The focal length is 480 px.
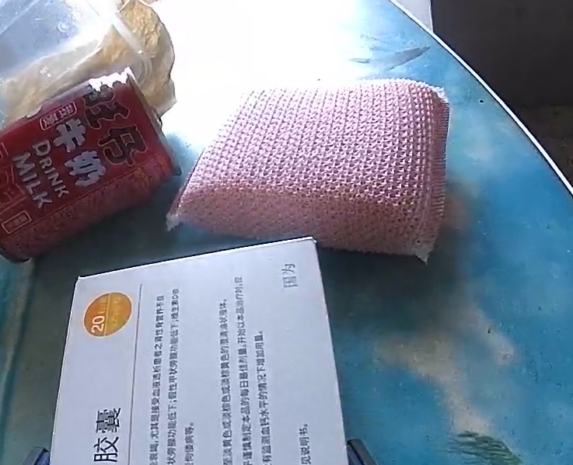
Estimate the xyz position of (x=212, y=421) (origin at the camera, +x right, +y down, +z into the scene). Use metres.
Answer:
(-0.016, 0.042, 0.100)

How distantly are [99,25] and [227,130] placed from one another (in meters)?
0.155

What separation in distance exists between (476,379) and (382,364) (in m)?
0.032

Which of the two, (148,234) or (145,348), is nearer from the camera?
(145,348)

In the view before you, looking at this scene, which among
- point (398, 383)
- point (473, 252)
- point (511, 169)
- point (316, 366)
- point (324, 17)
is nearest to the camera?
point (316, 366)

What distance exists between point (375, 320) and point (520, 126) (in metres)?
0.139

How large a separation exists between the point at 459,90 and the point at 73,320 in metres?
0.230

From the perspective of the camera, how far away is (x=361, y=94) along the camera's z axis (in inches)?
7.92

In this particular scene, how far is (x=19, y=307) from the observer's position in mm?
199

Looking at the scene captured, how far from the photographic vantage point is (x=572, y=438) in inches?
4.73

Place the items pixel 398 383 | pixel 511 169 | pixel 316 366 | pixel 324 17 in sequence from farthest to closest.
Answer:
pixel 324 17, pixel 511 169, pixel 398 383, pixel 316 366

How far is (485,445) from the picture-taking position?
0.411 ft

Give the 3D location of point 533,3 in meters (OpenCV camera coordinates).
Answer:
(0.526, -0.495, 0.818)

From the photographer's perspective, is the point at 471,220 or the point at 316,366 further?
the point at 471,220

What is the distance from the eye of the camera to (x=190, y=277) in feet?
0.422

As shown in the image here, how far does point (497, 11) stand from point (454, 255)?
0.898 meters

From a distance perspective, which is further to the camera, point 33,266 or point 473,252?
point 33,266

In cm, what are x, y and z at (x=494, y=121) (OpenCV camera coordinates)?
(10.8, -6.1, 22.8)

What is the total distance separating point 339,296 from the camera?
0.171 meters

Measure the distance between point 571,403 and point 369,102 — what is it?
0.447 feet

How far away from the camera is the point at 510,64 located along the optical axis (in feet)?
3.040

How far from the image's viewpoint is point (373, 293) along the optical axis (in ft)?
0.557

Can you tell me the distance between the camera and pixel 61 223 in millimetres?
202
